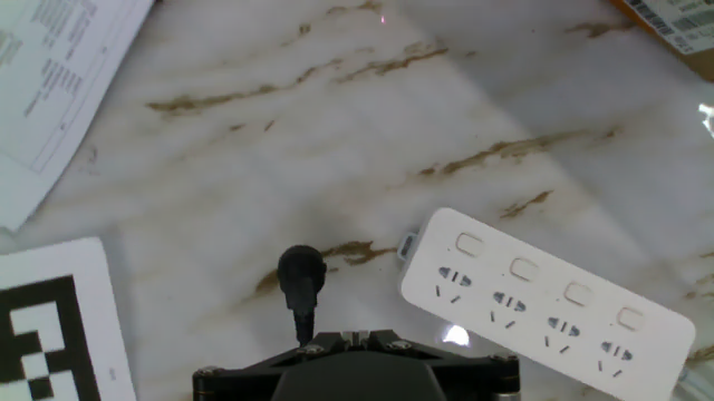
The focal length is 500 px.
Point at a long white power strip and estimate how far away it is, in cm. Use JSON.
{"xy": [482, 279], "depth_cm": 35.5}
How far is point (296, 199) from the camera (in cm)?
38.0
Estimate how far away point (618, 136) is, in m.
0.39
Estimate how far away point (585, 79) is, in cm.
39.0
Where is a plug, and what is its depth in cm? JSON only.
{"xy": [301, 265], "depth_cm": 33.8}
